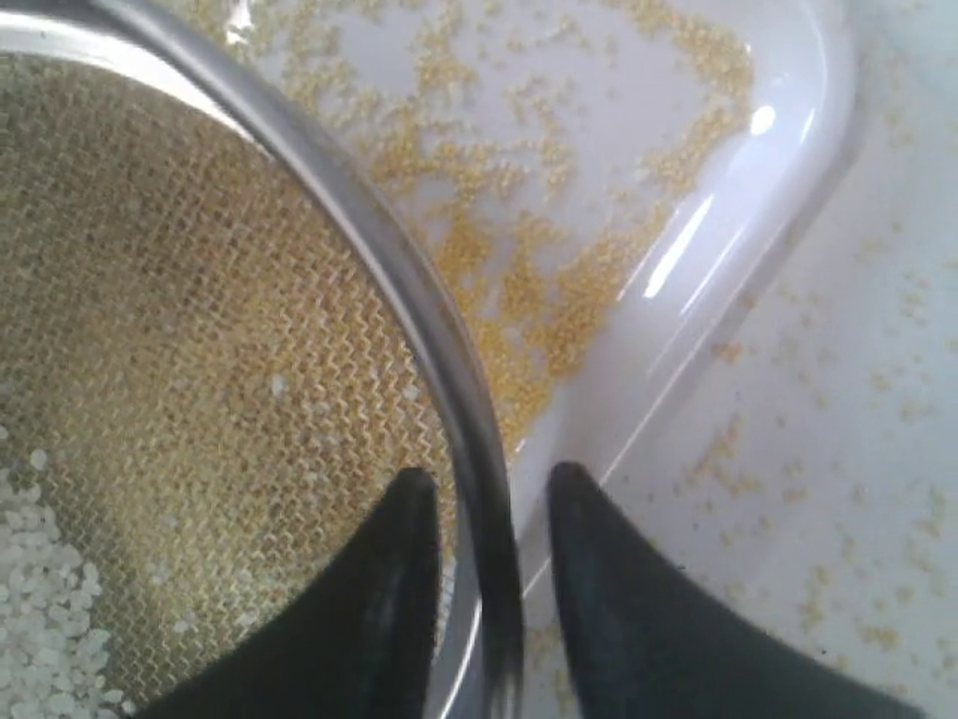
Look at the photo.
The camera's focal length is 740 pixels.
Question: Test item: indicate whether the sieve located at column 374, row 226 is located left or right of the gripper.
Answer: It's left for the sieve located at column 374, row 226.

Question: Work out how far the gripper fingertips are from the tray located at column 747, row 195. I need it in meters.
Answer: The tray located at column 747, row 195 is 0.078m away.

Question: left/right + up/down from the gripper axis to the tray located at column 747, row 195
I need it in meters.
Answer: It's 0.049m right and 0.049m up in the gripper's frame.

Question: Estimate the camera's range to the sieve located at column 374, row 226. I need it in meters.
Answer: It's about 0.136m away.

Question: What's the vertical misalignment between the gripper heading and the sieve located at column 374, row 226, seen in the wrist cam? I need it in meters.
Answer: I'd say 0.044m up.

